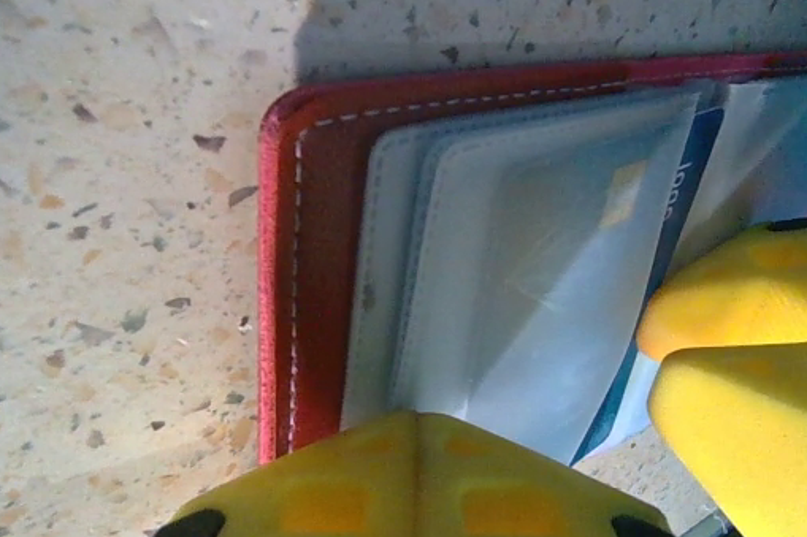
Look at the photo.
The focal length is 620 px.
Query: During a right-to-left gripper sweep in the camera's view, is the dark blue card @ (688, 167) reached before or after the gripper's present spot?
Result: before
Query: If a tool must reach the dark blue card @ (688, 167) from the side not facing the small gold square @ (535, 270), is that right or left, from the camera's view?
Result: right
